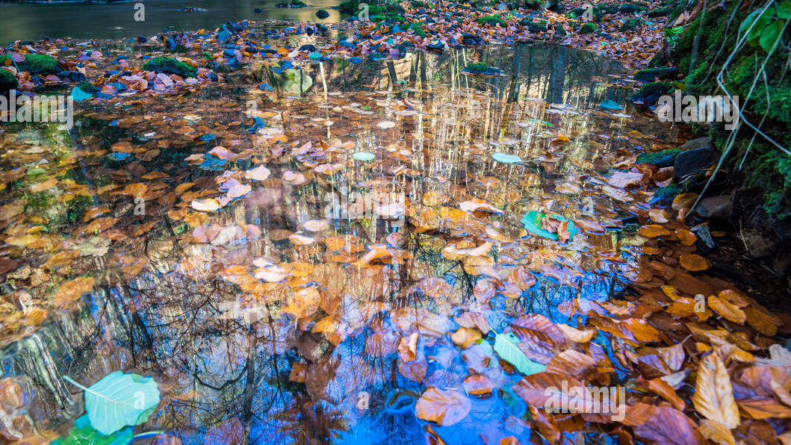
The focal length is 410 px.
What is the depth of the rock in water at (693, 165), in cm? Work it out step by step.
Edge pixels: (673, 174), (719, 153)
True size ≈ 27.8 cm
Size in the image = √((719 - 673)² + (174 - 153)²) = 51 px
Distance = focal length × true size / size in the image = 410 × 27.8 / 51 = 223.5 cm
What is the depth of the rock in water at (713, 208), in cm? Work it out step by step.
Edge pixels: (695, 209), (732, 209)
True size ≈ 17.8 cm
Size in the image = 732 - 695 = 37 px
Distance = focal length × true size / size in the image = 410 × 17.8 / 37 = 197.2 cm
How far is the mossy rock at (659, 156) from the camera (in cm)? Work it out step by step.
Edge pixels: (635, 160), (682, 151)
True size ≈ 31.4 cm
Size in the image = √((682 - 635)² + (160 - 151)²) = 48 px
Distance = focal length × true size / size in the image = 410 × 31.4 / 48 = 268.2 cm
